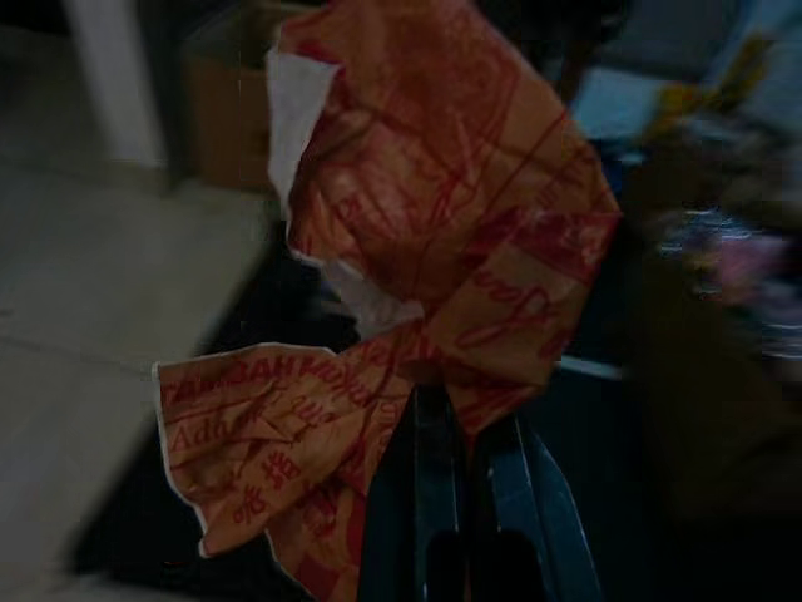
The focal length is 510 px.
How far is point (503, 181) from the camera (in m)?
0.08
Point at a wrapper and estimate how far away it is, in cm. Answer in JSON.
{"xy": [426, 265], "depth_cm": 8.8}
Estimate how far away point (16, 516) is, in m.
0.76
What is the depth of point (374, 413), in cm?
11.2
